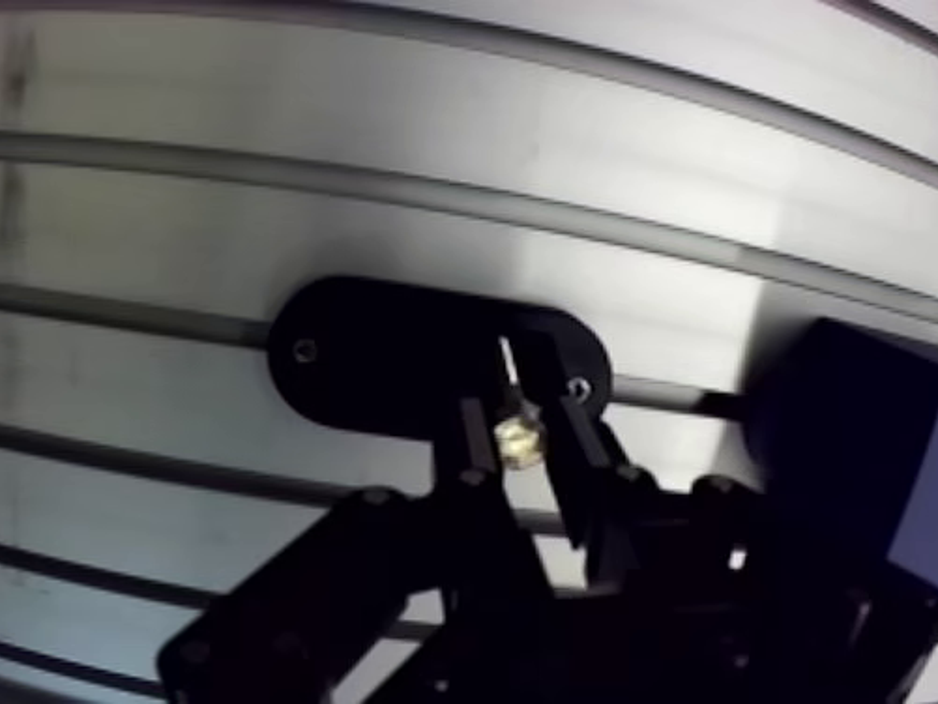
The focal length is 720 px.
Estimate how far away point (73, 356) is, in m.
0.219
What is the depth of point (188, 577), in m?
0.239
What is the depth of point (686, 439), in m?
0.229
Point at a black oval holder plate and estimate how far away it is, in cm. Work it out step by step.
Pixel: (373, 341)
Edges: (428, 438), (450, 293)
Size in the image = sqrt((450 - 428)^2 + (438 - 293)^2) = 147 px
Actual size: about 4.3 cm
Depth = focal length * actual size / size in the image = 720 * 4.3 / 147 = 21.1 cm
